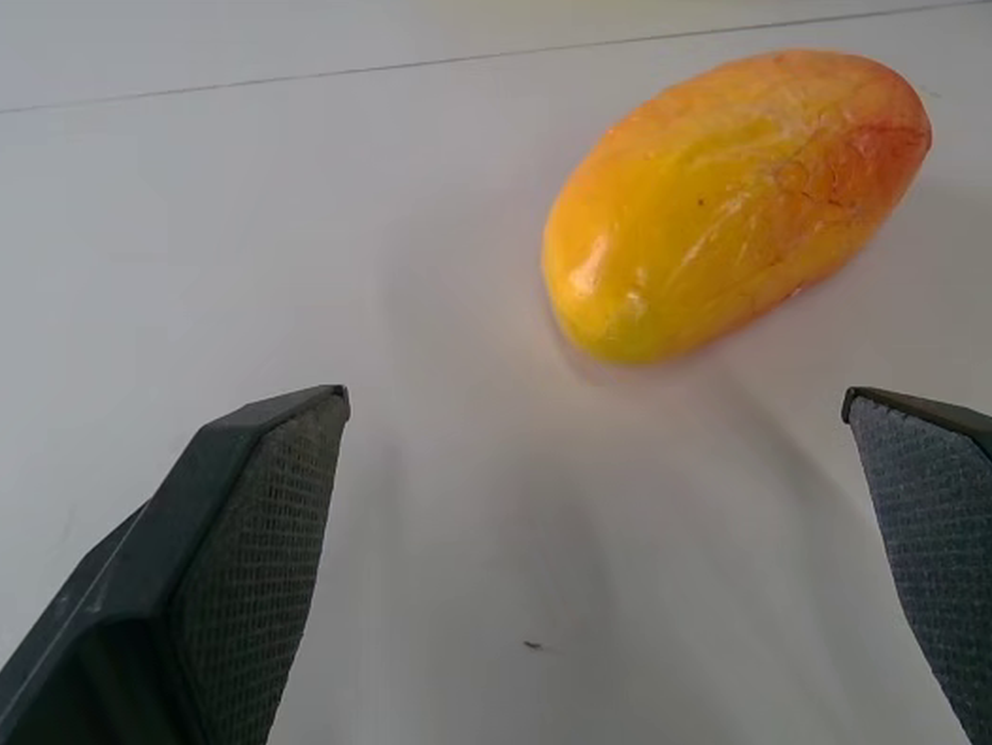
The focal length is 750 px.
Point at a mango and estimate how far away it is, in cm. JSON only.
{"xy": [740, 202], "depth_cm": 13.4}
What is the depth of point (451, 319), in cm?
16.3
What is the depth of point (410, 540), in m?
0.12
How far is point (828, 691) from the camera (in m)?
0.11
